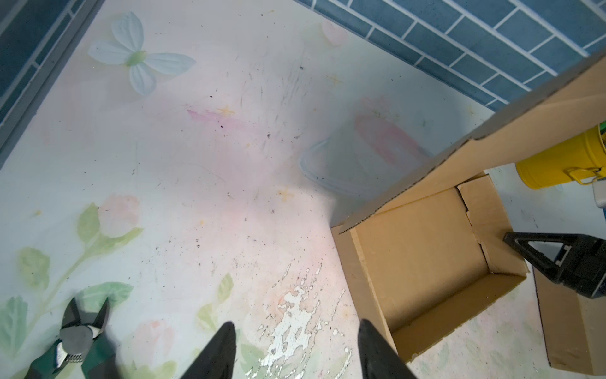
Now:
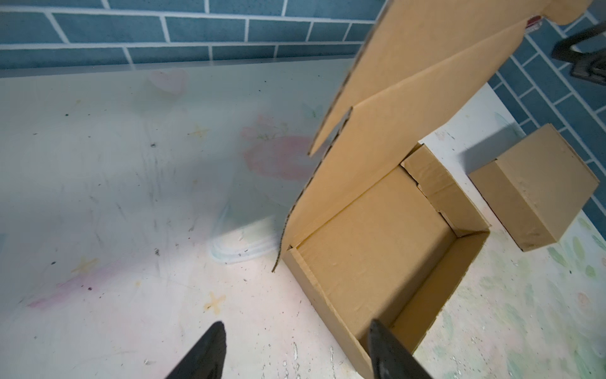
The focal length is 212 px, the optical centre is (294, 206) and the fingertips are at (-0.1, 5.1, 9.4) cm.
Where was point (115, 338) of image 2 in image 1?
[219, 165]
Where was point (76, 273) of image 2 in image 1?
[219, 111]
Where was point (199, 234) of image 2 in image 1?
[299, 144]
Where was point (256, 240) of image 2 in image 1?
[333, 177]
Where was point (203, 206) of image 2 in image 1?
[311, 129]
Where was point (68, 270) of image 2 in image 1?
[216, 106]
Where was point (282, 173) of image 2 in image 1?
[376, 147]
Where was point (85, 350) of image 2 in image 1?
[200, 159]
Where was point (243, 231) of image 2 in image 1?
[328, 164]
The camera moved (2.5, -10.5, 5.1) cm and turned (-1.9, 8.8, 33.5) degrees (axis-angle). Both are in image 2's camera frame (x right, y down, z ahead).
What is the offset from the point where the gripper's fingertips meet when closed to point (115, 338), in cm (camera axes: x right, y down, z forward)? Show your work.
In image 1: (219, 165)
Lens distortion: small, but non-square pixels can throw off triangulation
Depth ≈ 21.1 cm
Right of the camera ≈ -17.9 cm
Down from the camera ≈ 12.1 cm
From the fingertips = (right, down, depth) − fingertips = (-17.9, 12.1, 21.1) − (-0.1, 5.1, 9.4) = (-17.8, 7.0, 11.7) cm
Would closing now pinch that exact spot? no
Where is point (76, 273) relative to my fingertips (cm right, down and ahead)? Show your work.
In image 1: (219, 111)
Lens distortion: small, but non-square pixels can throw off triangulation
Depth ≈ 22.0 cm
Right of the camera ≈ -22.7 cm
Down from the camera ≈ 6.4 cm
From the fingertips = (right, down, depth) − fingertips = (-22.7, 6.4, 22.0) − (-0.1, 5.1, 9.4) = (-22.6, 1.3, 12.6) cm
Would closing now pinch that exact spot? no
